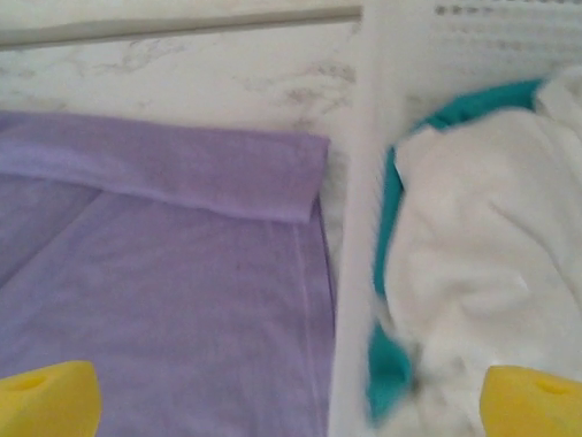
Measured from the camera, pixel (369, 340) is 0.27 m away.
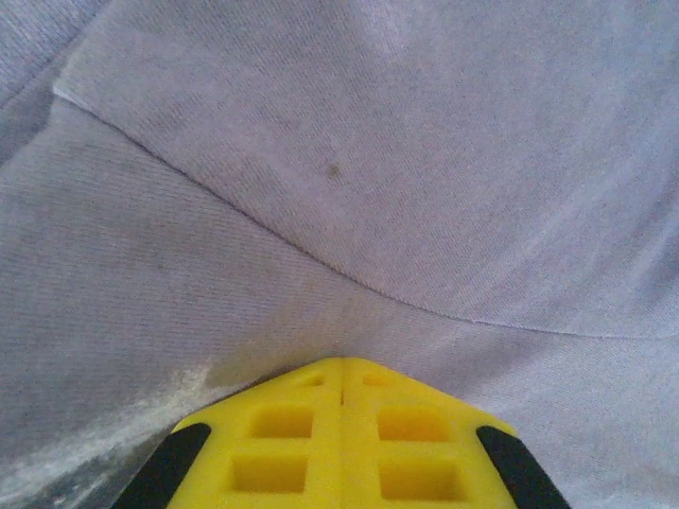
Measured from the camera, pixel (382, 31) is 0.08 m away.
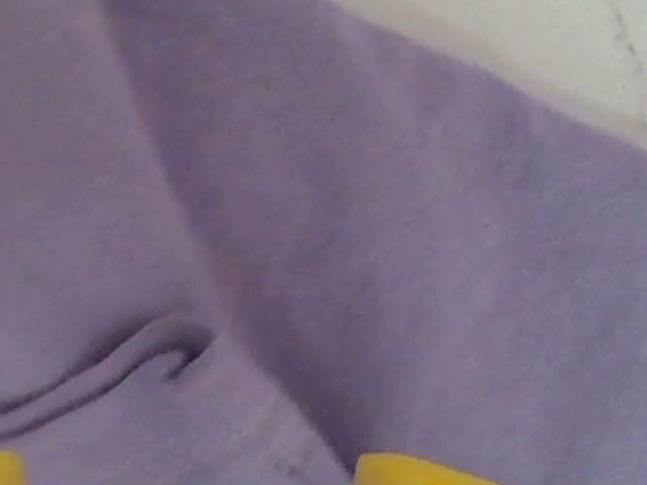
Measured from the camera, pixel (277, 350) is 0.15 m away.
